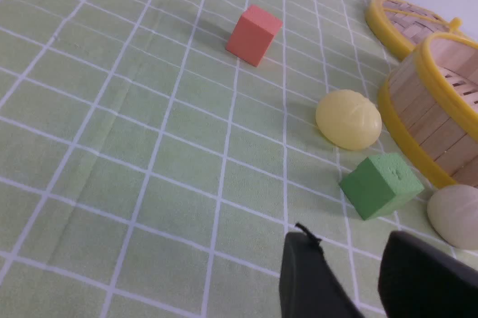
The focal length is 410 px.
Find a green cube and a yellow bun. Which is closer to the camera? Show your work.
Green cube: pixel (381, 185), depth ~ 28.3 cm
Yellow bun: pixel (347, 114), depth ~ 33.0 cm
Comparison: 28.3 < 33.0
Closer to the camera: green cube
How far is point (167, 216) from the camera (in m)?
0.236
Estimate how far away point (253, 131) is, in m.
0.318
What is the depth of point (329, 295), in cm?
8.5
